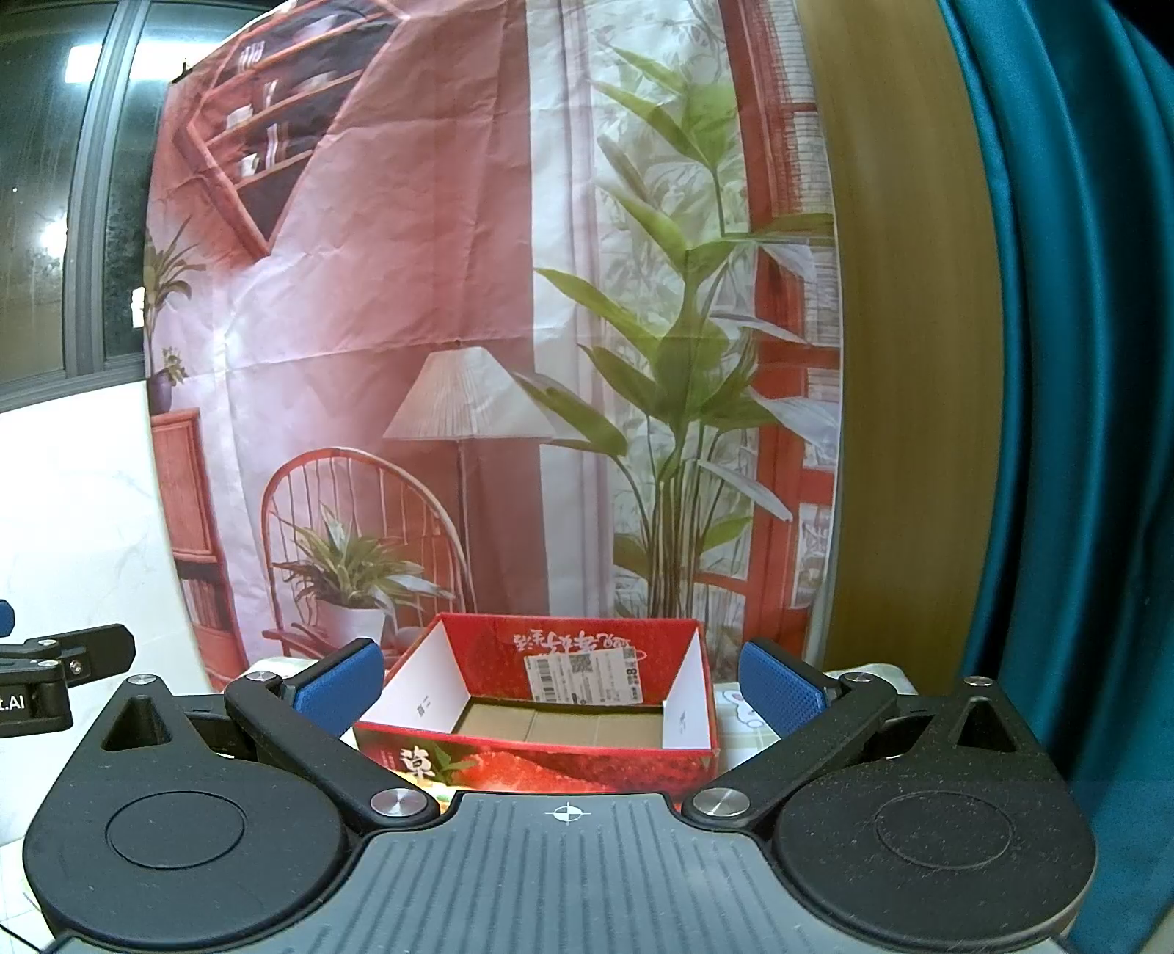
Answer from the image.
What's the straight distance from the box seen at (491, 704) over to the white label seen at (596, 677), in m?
0.141 m
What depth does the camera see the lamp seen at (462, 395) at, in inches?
Close to 27.8 in.
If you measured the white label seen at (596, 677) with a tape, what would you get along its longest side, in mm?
130 mm, roughly.
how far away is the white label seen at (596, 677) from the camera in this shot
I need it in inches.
Somewhere near 24.3 in.
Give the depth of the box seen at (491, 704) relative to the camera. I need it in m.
That's 0.651 m.
